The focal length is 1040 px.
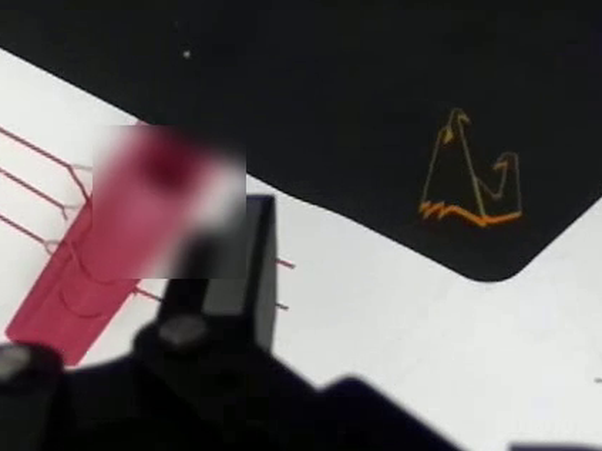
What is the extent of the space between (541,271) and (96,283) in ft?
0.682

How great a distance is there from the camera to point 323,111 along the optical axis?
0.429 meters

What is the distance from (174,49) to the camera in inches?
16.56

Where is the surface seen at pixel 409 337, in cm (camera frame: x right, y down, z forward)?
(5.5, 5.6, 52.6)

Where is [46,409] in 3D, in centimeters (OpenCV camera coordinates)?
(-2.4, 1.7, 10.4)

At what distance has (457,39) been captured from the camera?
1.283 ft

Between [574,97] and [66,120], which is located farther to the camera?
[66,120]

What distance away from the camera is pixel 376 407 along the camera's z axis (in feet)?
0.318

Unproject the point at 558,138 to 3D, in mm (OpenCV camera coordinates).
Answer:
(106, -36, 417)

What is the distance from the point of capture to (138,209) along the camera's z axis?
1.505 ft

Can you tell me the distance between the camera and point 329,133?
17.21 inches

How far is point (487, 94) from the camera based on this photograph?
1.338 feet

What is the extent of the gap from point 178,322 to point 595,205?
355 millimetres

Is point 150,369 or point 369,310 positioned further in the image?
point 369,310

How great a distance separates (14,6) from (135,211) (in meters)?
0.102

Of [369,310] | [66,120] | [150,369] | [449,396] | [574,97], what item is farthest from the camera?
[449,396]

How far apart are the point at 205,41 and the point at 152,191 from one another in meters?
0.075

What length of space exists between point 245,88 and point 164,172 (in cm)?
6.0

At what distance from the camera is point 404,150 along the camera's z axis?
0.436 m

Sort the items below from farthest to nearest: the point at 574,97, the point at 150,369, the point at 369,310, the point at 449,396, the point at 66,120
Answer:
the point at 449,396
the point at 369,310
the point at 66,120
the point at 574,97
the point at 150,369

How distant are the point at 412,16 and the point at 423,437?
31.2 centimetres

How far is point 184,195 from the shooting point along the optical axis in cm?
46.4
